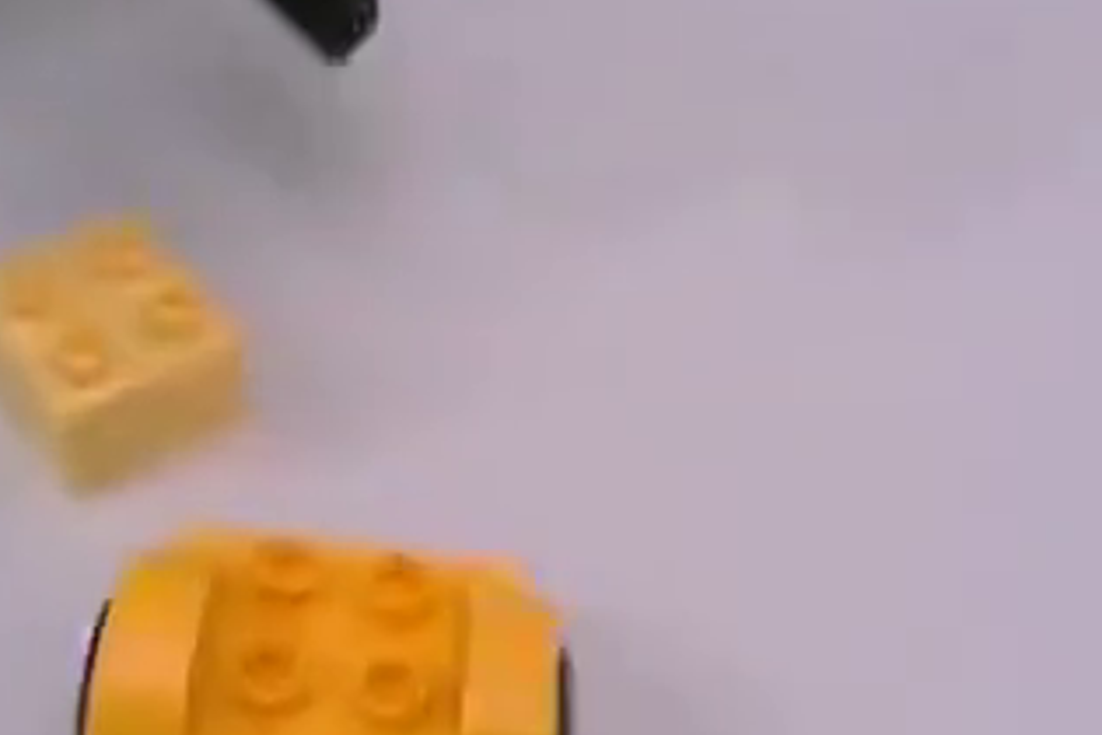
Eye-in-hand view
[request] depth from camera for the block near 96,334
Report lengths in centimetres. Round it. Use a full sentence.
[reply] The camera sees the block near 96,334 at a depth of 21 cm.
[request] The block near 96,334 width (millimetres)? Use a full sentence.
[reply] The true width of the block near 96,334 is 36 mm.
